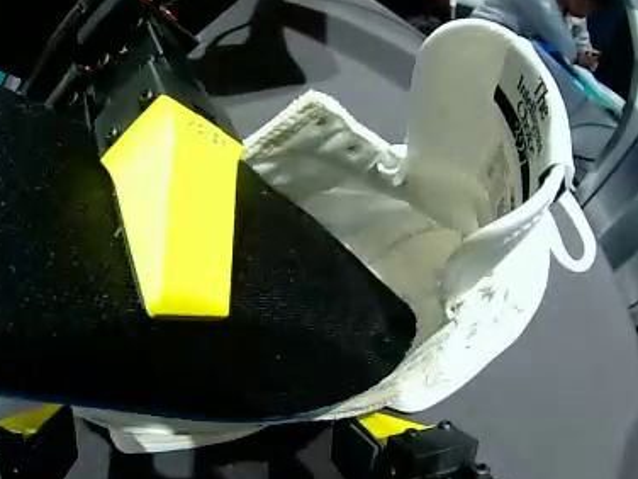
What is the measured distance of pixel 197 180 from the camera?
6.1 cm

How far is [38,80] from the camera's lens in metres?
0.086

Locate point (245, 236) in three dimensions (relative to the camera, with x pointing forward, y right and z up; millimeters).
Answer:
(73, -15, 1)

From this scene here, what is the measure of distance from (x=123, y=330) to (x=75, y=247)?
1.5 centimetres

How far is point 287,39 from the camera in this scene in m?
0.390

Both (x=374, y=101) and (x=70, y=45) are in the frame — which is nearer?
(x=70, y=45)

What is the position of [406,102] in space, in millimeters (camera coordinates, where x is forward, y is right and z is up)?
(352, 98, 142)

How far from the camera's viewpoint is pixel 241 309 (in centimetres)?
6.8

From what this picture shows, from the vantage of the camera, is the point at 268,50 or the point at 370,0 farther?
the point at 370,0

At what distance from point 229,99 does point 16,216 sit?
0.950ft

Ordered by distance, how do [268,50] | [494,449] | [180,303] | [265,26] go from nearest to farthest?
[180,303] → [494,449] → [268,50] → [265,26]

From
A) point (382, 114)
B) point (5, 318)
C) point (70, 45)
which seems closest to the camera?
point (5, 318)

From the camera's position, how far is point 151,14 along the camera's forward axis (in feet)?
0.261

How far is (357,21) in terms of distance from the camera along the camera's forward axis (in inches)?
18.64

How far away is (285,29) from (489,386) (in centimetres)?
43.9

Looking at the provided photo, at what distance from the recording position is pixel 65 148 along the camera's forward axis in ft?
0.173

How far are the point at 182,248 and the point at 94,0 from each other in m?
0.088

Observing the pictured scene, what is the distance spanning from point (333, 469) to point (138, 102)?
0.179 meters

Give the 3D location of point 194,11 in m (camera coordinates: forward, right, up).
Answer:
(0.097, -0.035, 0.078)

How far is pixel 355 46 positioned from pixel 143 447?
462 millimetres

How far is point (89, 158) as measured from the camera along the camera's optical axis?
2.25 inches

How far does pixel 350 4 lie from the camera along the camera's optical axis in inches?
20.70

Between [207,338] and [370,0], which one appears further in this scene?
[370,0]
